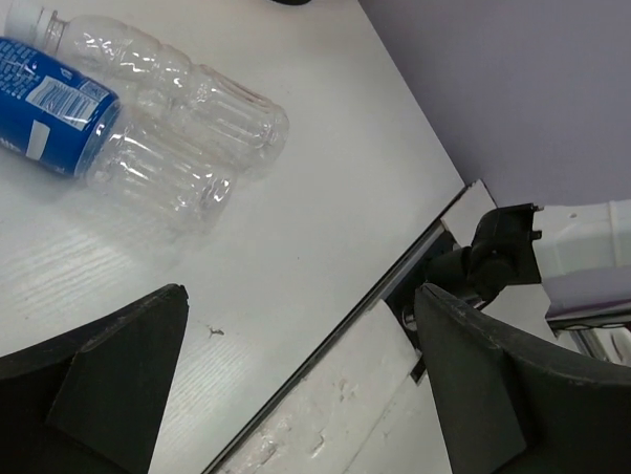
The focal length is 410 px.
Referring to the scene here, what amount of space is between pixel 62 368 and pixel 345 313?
1.166 feet

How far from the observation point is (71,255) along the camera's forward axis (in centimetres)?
27.3

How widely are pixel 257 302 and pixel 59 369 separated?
0.921 ft

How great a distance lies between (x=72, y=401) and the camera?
3.17 inches

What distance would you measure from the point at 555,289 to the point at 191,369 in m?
0.69

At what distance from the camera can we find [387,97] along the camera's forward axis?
620 mm

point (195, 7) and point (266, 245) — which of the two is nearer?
point (266, 245)

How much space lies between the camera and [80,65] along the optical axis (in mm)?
285

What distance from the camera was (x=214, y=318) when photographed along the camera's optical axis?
32.5cm

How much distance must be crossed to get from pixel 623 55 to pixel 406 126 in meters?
0.30

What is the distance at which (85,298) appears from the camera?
0.887 ft

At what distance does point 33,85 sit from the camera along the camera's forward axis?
0.785ft

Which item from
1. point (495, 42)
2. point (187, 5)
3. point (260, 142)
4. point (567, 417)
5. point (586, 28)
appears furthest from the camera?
point (495, 42)

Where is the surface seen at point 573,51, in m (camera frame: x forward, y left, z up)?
(0.580, -0.367, 0.263)

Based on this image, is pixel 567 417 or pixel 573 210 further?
pixel 573 210

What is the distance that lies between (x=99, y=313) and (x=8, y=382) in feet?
0.76

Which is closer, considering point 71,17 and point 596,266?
point 71,17

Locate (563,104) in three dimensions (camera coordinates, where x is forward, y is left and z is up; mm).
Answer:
(614, -373, 200)

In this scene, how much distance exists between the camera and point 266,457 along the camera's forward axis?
1.031 feet

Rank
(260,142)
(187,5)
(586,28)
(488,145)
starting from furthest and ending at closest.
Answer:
1. (488,145)
2. (586,28)
3. (187,5)
4. (260,142)

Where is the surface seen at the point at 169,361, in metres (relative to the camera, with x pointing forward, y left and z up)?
(0.132, 0.047, -0.040)

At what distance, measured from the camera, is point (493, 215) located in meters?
0.46

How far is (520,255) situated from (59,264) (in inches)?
15.84
